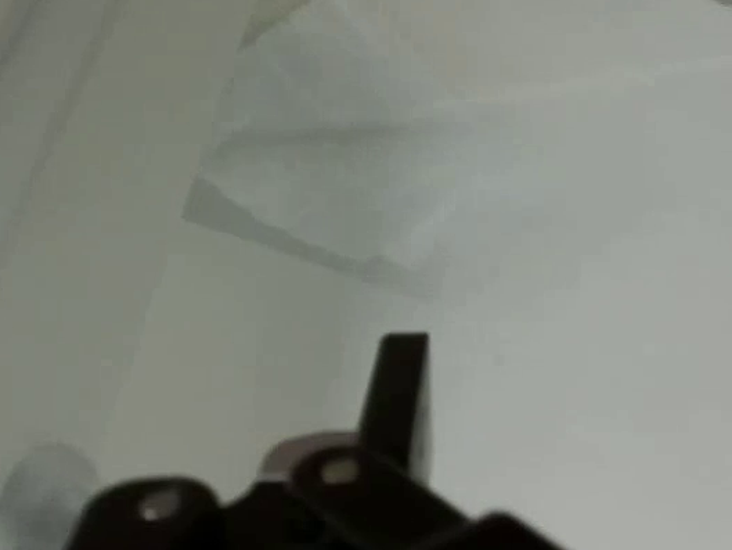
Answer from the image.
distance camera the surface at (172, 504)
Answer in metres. 0.112
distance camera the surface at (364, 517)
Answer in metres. 0.108
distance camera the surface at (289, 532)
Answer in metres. 0.115
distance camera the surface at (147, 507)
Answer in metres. 0.111
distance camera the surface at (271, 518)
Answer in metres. 0.117
